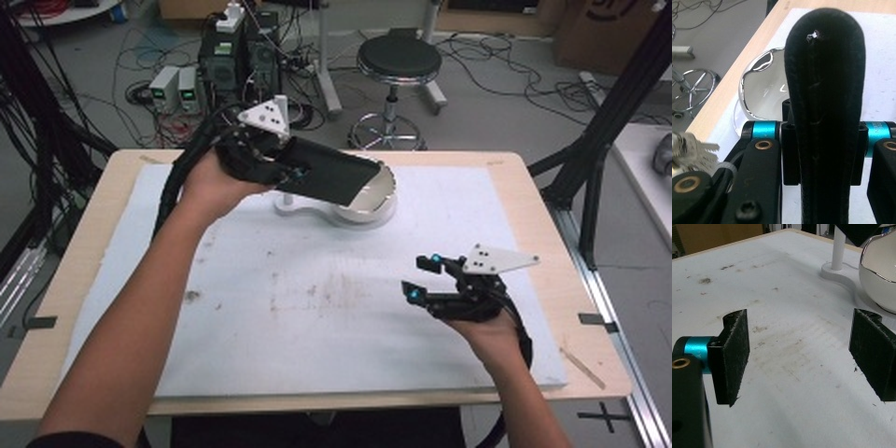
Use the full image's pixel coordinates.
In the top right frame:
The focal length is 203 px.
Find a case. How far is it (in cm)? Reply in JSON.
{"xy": [825, 79], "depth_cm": 6.7}
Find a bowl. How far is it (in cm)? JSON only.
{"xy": [762, 88], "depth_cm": 29.9}
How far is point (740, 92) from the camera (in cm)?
28.7
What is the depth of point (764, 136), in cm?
9.1
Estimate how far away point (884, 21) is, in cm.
45.5
